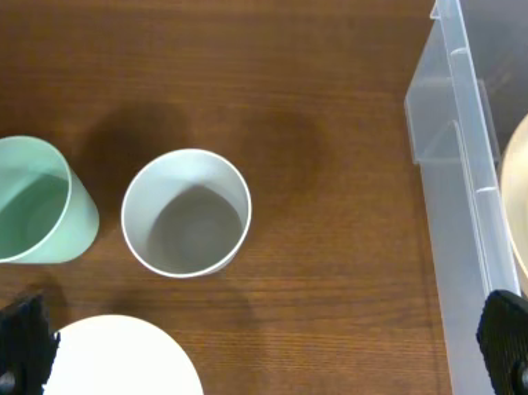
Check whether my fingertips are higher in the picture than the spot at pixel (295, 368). Yes.
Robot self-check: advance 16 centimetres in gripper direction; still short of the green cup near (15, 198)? Yes
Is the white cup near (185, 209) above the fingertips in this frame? Yes.
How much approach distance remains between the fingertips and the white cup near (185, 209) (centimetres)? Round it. About 23 centimetres along the axis.
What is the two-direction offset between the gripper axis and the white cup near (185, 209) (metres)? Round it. Go 0.07 metres left and 0.12 metres down.
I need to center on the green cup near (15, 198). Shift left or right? Left!
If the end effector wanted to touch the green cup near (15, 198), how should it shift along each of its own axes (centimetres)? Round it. You'd move 19 centimetres left, 10 centimetres down and 21 centimetres forward.
